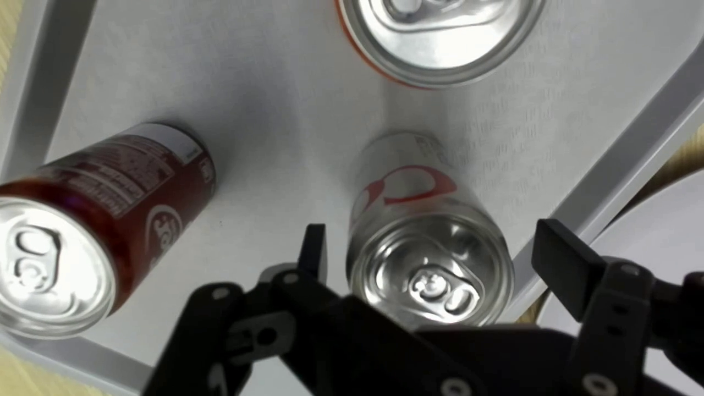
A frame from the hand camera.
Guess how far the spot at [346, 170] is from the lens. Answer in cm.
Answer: 22.7 cm.
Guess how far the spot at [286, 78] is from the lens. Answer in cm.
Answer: 20.9 cm.
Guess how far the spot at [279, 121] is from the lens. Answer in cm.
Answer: 21.7 cm.
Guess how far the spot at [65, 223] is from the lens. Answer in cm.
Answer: 12.5 cm.
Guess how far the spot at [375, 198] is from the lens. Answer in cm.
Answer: 14.8 cm.
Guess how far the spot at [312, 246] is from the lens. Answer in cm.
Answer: 13.8 cm.
